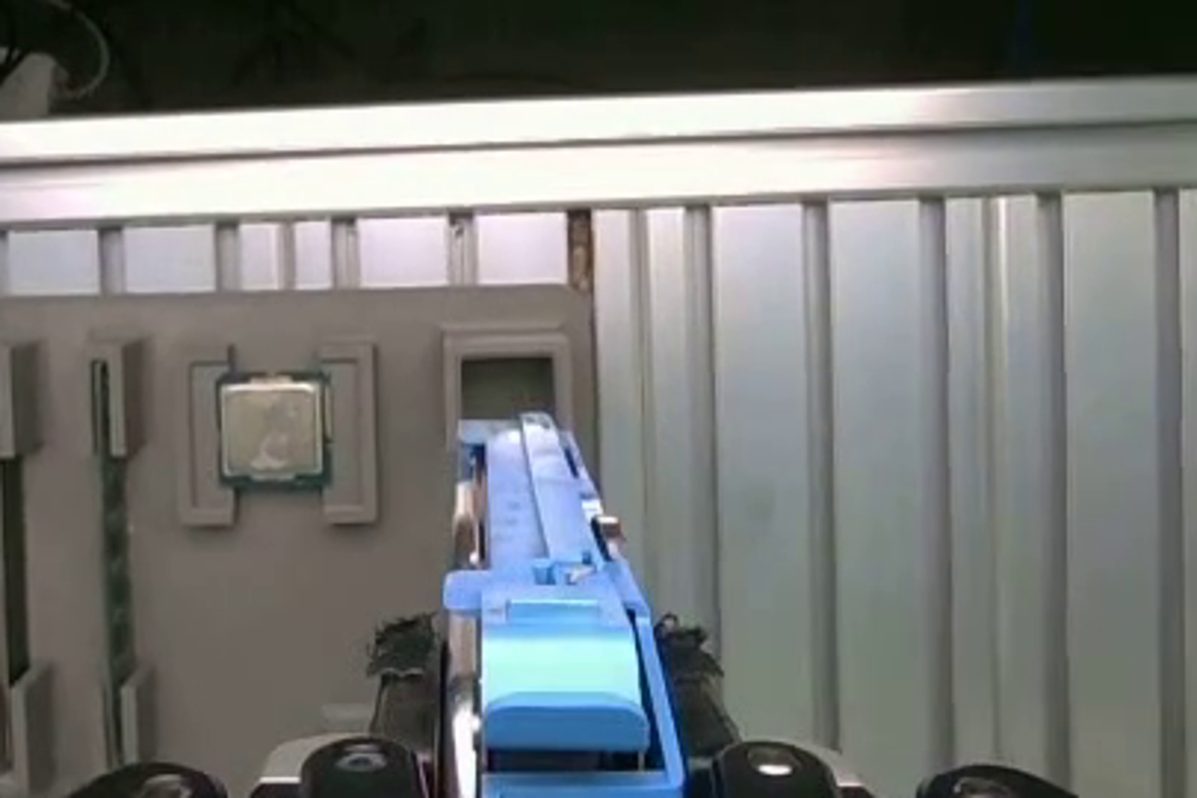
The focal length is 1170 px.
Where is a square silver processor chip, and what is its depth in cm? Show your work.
Location: (270, 409)
Opposite edges: (273, 376), (273, 486)
Span in pixels = 486 - 376 = 110 px
Actual span ~ 3.6 cm
Distance = focal length * actual span / span in pixels = 1170 * 3.6 / 110 = 38.3 cm
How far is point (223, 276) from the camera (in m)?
0.40
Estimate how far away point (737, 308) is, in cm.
39.6
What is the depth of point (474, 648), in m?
0.14
